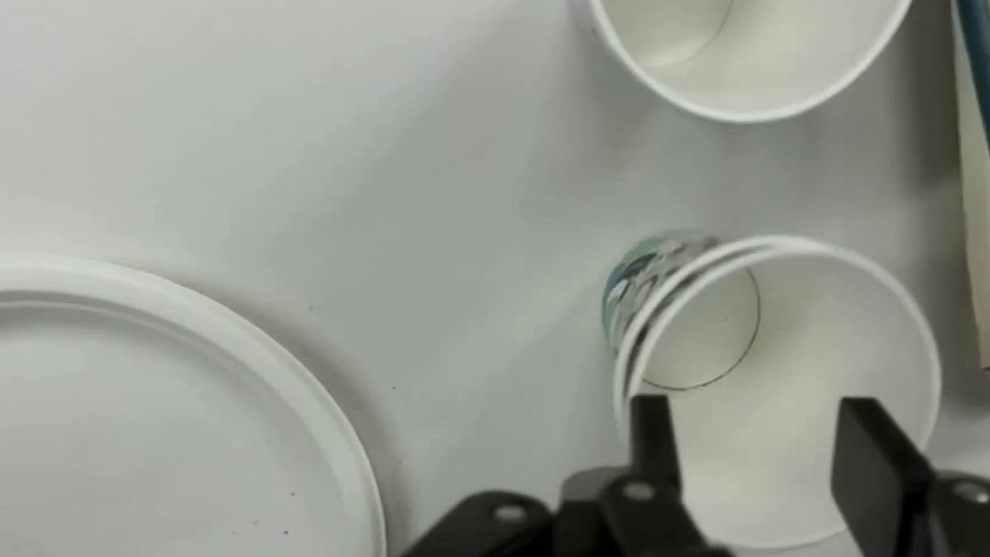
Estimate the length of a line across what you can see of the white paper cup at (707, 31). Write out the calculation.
True span ≈ 7.8 cm
Endpoints: (588, 31), (895, 31)
Span in the image = 895 − 588 = 307 px
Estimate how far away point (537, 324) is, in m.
0.346
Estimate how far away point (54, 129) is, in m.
0.294
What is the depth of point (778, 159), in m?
0.342
